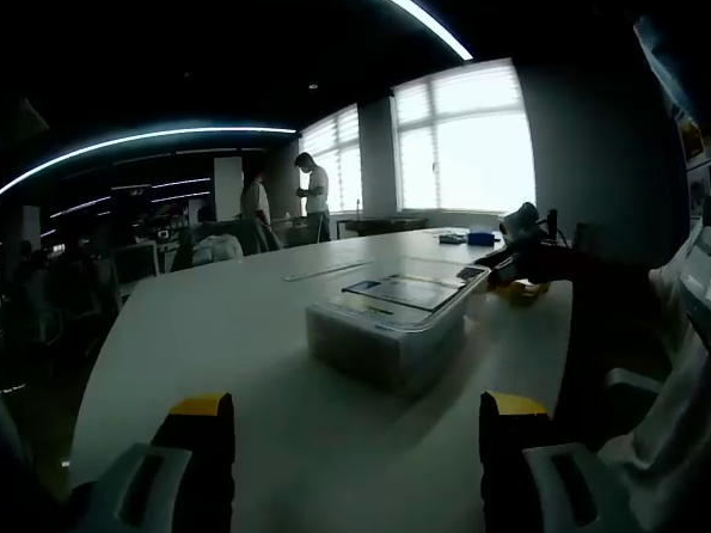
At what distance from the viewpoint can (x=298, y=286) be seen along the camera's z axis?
0.57 m

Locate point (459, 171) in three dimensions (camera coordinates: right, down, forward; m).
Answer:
(1.187, -1.110, 2.604)

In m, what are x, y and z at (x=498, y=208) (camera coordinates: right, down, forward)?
(1.506, -0.632, 2.321)

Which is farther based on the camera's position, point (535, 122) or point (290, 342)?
point (535, 122)

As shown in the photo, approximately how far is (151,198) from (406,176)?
5.32m

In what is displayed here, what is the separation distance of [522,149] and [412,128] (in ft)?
4.92

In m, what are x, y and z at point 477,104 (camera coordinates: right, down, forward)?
(1.347, -1.847, 2.178)

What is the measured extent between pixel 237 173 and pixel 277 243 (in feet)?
17.15

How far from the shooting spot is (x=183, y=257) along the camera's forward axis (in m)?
1.16

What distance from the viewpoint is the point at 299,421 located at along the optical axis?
176mm

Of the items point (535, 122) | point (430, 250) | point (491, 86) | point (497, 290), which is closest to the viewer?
point (497, 290)

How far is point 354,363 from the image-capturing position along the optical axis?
22.7 centimetres

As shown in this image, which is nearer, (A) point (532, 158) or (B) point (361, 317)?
(B) point (361, 317)

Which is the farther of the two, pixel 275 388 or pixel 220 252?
pixel 220 252

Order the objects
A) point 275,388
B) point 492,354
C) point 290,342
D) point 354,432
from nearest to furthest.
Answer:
point 354,432 < point 275,388 < point 492,354 < point 290,342

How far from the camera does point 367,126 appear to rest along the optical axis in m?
3.46

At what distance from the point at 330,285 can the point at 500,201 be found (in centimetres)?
245.2

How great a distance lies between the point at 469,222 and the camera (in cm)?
258.5

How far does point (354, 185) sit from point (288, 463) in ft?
13.61

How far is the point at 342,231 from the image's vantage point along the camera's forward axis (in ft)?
13.63

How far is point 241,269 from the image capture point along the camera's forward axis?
2.678 feet

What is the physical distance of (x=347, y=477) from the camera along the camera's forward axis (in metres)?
0.12

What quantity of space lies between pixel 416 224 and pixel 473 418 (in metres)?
2.99
